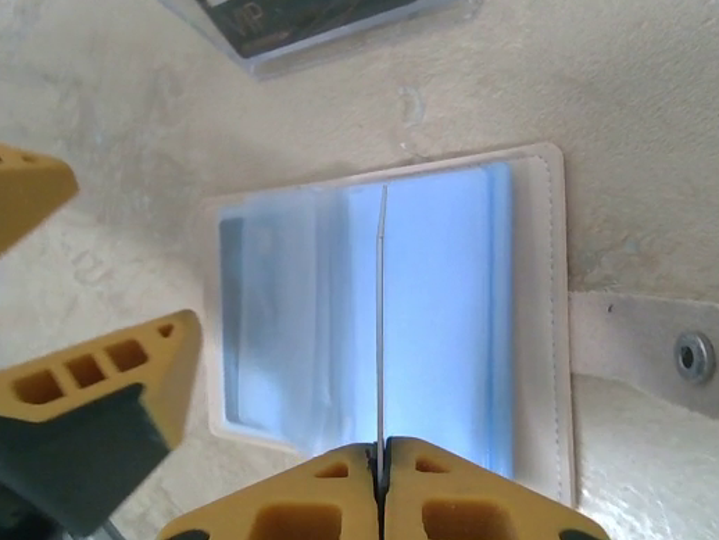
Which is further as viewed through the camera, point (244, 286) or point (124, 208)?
point (124, 208)

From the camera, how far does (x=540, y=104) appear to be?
0.152m

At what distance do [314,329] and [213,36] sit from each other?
0.392 ft

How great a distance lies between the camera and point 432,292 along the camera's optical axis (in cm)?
17.1

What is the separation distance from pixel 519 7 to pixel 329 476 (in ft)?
0.458

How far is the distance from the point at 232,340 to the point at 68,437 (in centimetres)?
10.7

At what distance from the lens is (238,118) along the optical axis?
0.239m

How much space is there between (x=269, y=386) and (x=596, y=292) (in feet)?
0.443

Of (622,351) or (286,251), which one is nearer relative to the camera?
(622,351)

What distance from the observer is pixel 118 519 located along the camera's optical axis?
320 mm

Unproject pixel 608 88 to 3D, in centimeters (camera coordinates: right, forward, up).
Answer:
(6.5, 14.0, 4.8)

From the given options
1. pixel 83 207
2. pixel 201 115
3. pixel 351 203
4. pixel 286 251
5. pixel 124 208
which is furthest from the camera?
pixel 83 207

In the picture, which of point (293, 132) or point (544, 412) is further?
point (293, 132)

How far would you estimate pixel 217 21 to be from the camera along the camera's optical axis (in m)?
0.203

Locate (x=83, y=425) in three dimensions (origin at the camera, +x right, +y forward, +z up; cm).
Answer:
(-6.7, 13.6, -3.8)

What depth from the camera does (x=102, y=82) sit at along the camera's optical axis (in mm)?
317

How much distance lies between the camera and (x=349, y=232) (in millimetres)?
191

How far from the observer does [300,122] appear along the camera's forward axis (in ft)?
0.704

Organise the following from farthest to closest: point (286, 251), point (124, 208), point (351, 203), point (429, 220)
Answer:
point (124, 208), point (286, 251), point (351, 203), point (429, 220)

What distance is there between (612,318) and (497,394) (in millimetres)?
40

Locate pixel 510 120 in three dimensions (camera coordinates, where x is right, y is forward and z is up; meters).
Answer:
(0.044, 0.158, 0.044)

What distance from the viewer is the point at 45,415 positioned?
13.5cm

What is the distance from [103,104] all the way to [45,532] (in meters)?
0.238
